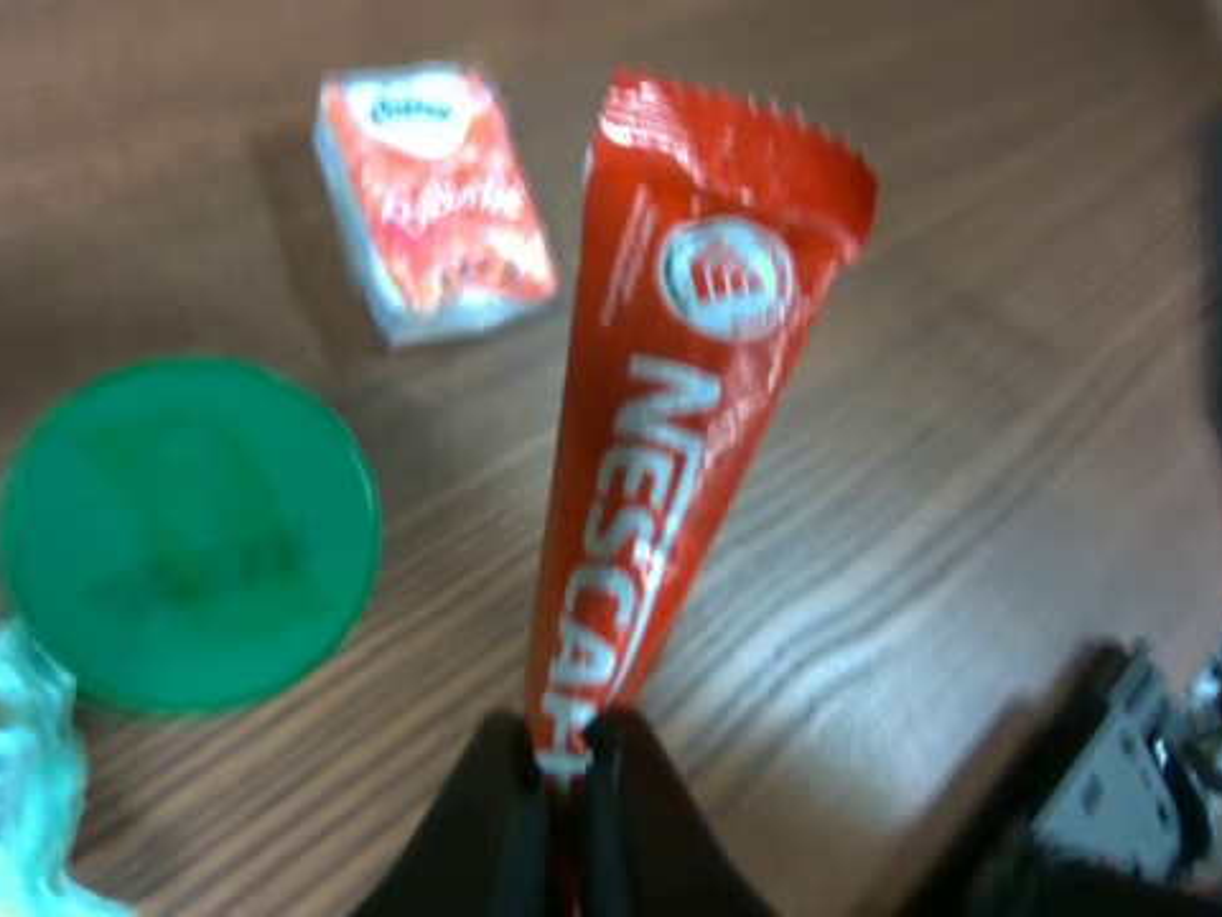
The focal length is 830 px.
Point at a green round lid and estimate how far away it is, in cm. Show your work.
Position in the image: (189, 533)
Opposite edges: (52, 653), (330, 410)
Size in the image = √((330 - 52)² + (653 - 410)²) = 369 px
Physical size ≈ 6.3 cm
Depth = focal length × physical size / size in the image = 830 × 6.3 / 369 = 14.2 cm
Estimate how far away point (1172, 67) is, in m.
0.515
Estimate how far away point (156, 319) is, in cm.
22.8
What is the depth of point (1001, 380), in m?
0.393
